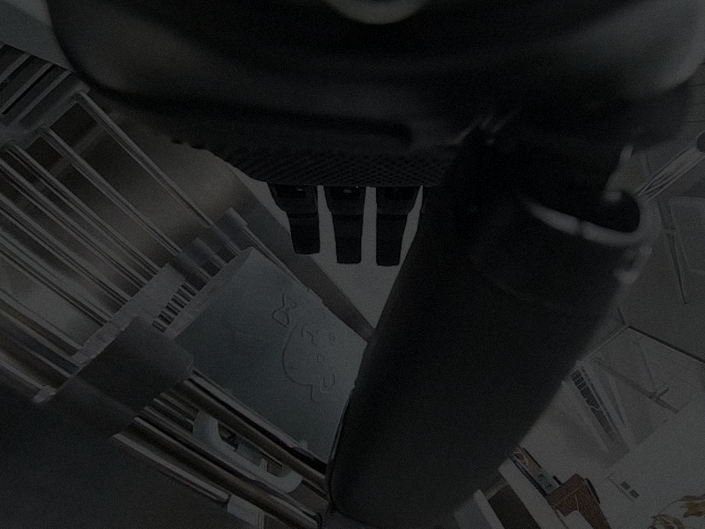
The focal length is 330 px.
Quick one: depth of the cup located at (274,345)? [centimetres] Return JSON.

{"result_cm": 16.1}

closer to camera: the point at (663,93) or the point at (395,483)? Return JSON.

{"result": "point at (663,93)"}

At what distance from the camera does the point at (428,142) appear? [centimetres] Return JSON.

{"result_cm": 5.3}

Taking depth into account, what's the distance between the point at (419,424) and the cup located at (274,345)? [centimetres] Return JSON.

{"result_cm": 10.9}

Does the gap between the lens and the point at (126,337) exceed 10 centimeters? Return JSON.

{"result": false}

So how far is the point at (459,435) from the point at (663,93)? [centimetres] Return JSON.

{"result_cm": 6.4}

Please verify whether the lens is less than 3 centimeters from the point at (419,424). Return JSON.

{"result": false}

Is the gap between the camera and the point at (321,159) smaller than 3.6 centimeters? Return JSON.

{"result": false}

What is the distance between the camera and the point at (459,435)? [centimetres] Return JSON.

{"result_cm": 6.5}

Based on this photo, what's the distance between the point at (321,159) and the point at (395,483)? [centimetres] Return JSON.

{"result_cm": 7.7}

